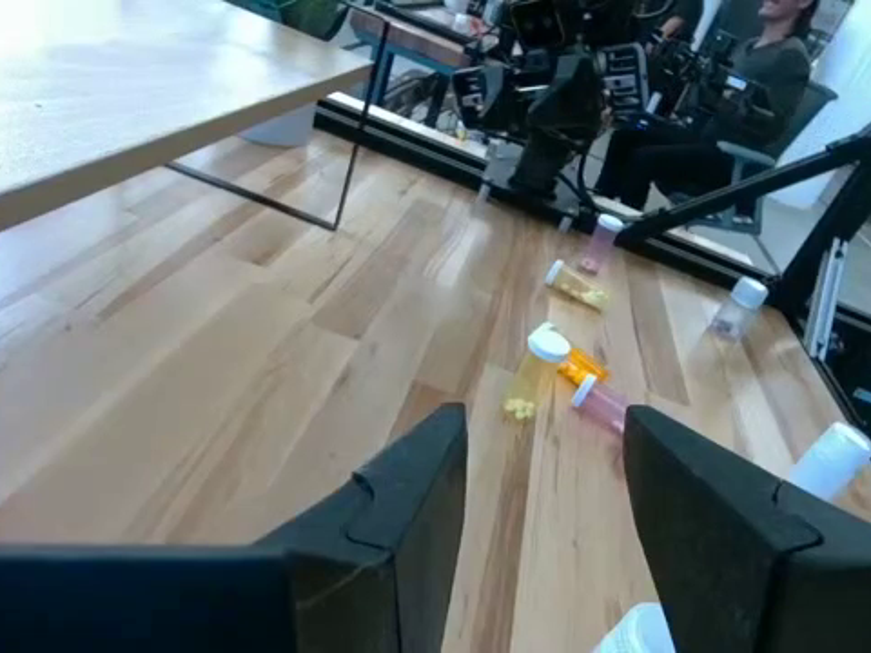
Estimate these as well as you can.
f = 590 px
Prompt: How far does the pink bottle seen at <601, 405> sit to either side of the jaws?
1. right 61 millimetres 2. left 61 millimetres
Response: 1

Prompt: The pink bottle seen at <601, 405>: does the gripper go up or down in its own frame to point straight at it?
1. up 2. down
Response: 2

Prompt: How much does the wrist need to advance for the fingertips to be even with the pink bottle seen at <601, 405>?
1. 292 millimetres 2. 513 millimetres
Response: 1

